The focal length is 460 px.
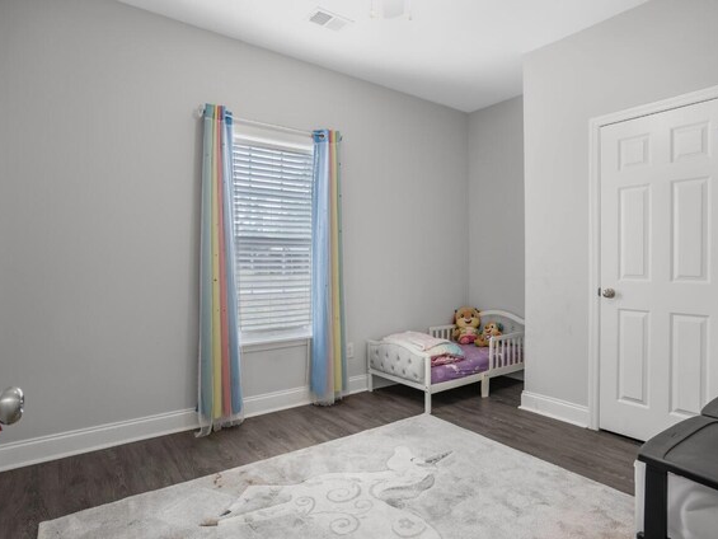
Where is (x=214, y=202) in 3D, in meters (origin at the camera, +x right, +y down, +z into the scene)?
(-1.00, -0.46, 3.20)

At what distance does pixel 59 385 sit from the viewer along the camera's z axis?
2.77 metres

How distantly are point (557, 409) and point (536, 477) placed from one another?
111 cm

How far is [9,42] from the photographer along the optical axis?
2618mm

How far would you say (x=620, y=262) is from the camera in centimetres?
304

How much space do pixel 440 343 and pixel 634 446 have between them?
1.54 metres

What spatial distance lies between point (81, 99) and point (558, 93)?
10.6 ft

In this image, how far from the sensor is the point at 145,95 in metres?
3.04

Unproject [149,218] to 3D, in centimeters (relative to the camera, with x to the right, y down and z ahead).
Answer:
(-139, -34, 307)

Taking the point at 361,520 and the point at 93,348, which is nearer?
the point at 361,520

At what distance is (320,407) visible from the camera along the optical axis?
3.69 metres

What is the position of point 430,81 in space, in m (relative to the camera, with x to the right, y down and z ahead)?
(0.66, -1.73, 4.20)

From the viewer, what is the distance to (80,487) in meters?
2.41

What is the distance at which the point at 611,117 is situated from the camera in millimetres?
3055

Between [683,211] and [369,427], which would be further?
[369,427]

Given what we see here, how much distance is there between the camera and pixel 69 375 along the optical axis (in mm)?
2805

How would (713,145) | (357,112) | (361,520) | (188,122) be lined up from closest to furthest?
1. (361,520)
2. (713,145)
3. (188,122)
4. (357,112)

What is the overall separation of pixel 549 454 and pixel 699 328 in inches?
45.8

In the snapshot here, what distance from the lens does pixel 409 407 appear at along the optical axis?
3685 millimetres

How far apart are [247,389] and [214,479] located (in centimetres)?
107

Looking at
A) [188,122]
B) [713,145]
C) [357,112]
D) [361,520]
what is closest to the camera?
[361,520]

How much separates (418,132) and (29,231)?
10.9 feet

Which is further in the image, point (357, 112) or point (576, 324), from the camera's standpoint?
point (357, 112)
